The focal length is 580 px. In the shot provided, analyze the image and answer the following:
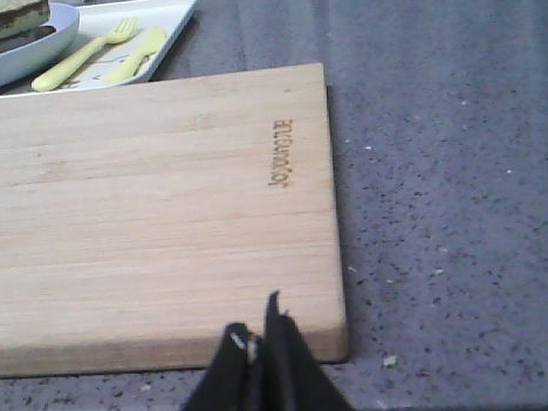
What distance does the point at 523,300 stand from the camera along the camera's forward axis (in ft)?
0.668

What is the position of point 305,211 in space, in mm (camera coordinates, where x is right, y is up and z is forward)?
(13, -2, 235)

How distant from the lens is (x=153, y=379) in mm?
189

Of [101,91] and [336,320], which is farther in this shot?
[101,91]

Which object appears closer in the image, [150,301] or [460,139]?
[150,301]

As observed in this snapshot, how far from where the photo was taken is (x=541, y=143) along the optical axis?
293mm

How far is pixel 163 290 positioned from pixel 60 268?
4.8cm

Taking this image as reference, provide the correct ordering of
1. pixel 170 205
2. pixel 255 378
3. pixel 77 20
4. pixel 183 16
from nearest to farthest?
pixel 255 378, pixel 170 205, pixel 77 20, pixel 183 16

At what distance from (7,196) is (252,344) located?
8.66 inches

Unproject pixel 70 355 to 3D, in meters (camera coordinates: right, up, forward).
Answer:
(-0.068, -0.050, 0.191)

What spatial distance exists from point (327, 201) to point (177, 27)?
33.9 centimetres

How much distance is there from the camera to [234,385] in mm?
87

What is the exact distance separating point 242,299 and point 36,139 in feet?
0.654

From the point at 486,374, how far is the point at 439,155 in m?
0.141

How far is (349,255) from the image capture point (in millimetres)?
235

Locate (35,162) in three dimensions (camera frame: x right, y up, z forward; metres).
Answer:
(-0.128, 0.023, 0.307)

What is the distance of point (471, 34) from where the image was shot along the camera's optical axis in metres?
0.444

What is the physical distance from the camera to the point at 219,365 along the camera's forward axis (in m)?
0.093

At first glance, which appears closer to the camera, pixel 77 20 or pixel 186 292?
pixel 186 292

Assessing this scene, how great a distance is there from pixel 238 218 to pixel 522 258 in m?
0.110

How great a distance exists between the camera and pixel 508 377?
6.96 inches

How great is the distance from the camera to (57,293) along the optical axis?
210mm

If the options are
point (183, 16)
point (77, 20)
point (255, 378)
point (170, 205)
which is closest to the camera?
point (255, 378)
